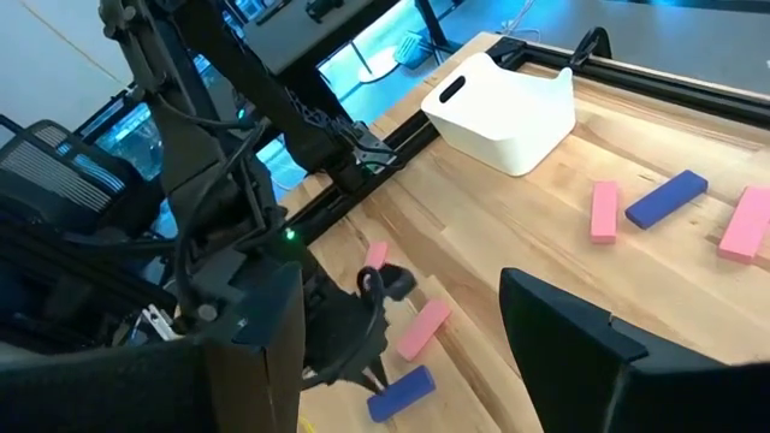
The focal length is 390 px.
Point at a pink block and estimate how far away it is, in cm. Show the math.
Location: (434, 313)
Opposite edges: (401, 354), (443, 302)
Size in the image = √((443 − 401)² + (354 − 302)²) = 67 px
Physical size ≈ 7.6 cm
Distance from the camera = focal length × physical size / size in the image = 390 × 7.6 / 67 = 44.2 cm
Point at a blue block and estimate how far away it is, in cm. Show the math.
Location: (686, 187)
Opposite edges: (632, 221), (700, 177)
Size in the image = √((700 − 632)² + (221 − 177)²) = 81 px
Physical size ≈ 7.9 cm
Distance from the camera = focal length × physical size / size in the image = 390 × 7.9 / 81 = 38.0 cm
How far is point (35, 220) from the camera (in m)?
0.480
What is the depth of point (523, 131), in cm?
48.0
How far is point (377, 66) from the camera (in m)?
2.869
